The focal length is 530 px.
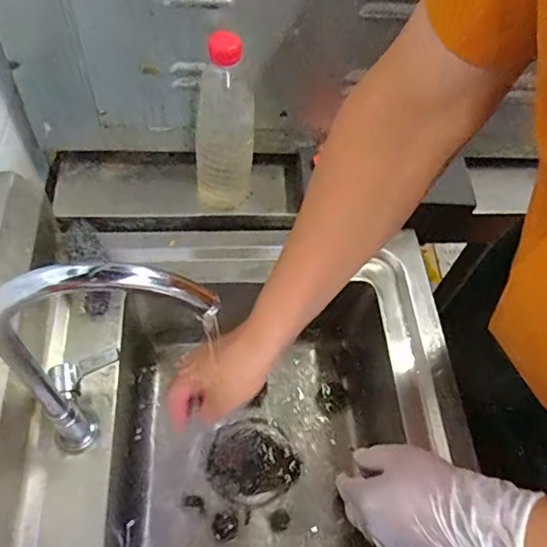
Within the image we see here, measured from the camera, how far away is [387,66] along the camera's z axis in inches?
16.28

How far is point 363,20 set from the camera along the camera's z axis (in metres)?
0.568

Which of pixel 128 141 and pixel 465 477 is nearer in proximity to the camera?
pixel 465 477

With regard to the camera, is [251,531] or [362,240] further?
[251,531]

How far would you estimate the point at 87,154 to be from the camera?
2.315ft

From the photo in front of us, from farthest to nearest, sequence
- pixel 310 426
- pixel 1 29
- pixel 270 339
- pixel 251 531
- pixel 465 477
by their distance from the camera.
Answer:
pixel 310 426, pixel 251 531, pixel 1 29, pixel 270 339, pixel 465 477

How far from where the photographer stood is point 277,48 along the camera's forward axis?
587mm

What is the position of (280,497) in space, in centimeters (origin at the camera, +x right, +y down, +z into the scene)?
(0.9, 28.7, 67.8)

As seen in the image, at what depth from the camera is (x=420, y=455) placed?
45.8 centimetres

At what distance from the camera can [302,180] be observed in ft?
2.405

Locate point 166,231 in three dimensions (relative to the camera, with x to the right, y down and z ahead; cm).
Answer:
(-13.9, -5.5, 69.2)

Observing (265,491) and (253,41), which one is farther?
(265,491)

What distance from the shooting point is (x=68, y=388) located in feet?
1.717

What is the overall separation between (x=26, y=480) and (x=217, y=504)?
0.795 feet

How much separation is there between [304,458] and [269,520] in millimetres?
89

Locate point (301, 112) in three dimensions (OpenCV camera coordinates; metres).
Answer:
(0.035, -0.201, 0.664)

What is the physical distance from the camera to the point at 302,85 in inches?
24.90

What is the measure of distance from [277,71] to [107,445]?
0.451 metres

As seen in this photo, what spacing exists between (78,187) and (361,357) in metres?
0.461

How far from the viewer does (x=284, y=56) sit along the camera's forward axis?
598mm

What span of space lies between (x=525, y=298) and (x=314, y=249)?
17.1cm

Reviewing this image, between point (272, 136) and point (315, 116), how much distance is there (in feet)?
0.203

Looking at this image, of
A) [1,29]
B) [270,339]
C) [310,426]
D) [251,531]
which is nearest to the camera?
[270,339]
